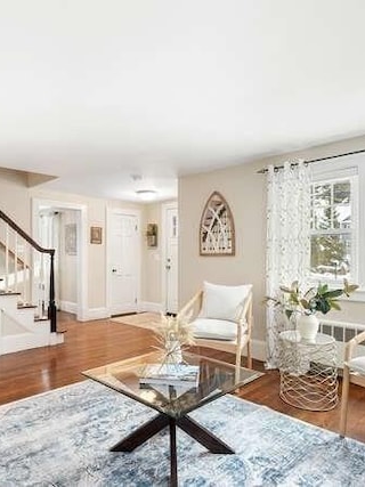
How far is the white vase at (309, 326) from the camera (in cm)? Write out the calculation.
Edges: (307, 314), (307, 342)
Physical size: about 21.9 cm
Size in the image = 342 - 314 = 28 px
Focal length: about 360 px
Depth = focal length * physical size / size in the image = 360 * 21.9 / 28 = 281.6 cm
